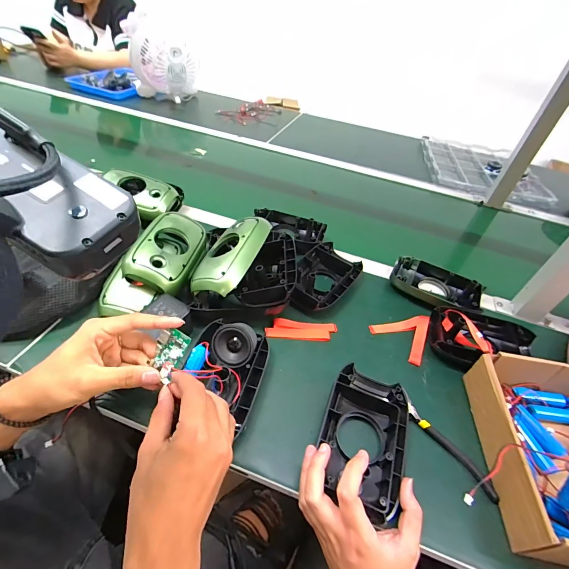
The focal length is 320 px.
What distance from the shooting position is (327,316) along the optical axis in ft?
1.737

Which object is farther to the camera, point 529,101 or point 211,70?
point 211,70

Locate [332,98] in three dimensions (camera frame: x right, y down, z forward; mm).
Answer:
(321, -1244, 2147)

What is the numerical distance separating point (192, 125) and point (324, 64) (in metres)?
1.443

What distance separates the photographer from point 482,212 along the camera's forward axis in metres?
0.867

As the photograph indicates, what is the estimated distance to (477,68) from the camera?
1.327 m

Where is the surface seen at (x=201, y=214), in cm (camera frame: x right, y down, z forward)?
(-18.1, -15.3, 69.9)

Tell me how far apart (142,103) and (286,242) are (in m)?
1.023

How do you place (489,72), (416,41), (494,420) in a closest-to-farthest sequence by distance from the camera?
(494,420) → (489,72) → (416,41)

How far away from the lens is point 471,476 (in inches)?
14.63

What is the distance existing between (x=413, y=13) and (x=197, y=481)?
216.2 cm

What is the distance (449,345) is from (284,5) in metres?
2.461

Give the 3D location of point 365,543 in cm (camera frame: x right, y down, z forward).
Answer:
(7.3, 23.4, 29.0)

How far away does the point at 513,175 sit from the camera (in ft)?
2.671

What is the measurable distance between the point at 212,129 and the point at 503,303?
3.216ft

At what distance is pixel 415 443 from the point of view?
15.92 inches

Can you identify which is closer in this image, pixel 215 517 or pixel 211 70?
pixel 215 517

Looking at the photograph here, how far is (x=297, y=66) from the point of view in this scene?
2.187 meters

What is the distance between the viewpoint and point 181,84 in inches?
45.23

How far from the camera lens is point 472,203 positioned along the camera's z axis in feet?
2.867

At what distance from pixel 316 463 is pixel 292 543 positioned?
26.1 cm

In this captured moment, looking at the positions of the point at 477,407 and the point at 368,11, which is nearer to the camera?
the point at 477,407

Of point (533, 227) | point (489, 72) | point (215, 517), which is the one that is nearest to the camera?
point (215, 517)
